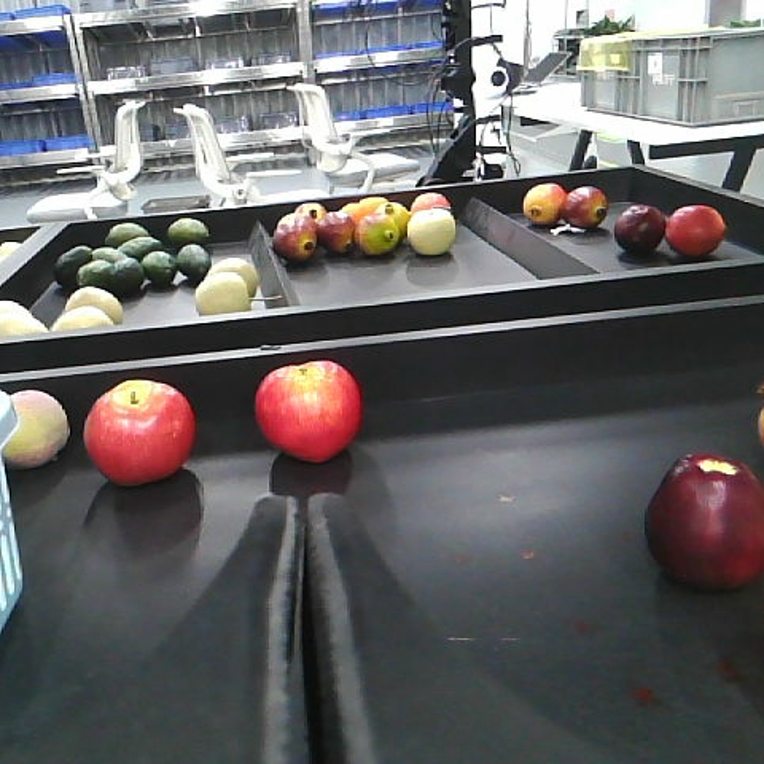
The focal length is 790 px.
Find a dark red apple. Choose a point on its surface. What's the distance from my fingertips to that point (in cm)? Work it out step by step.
Where the fingertips would meet: pixel (300, 555), depth ≈ 12.0 cm
Dark red apple: pixel (709, 524), depth ≈ 48.9 cm
Forward = object depth - fingertip depth = 48.9 - 12.0 = 36.9 cm
Right of the fingertips ≈ 25.2 cm
Down from the fingertips ≈ 7.2 cm
Total distance = √(forward² + right² + down²) = √(36.9² + 25.2² + 7.2²) = 45.3 cm
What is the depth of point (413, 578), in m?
0.562
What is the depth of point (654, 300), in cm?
93.6
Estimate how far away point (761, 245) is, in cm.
117.7
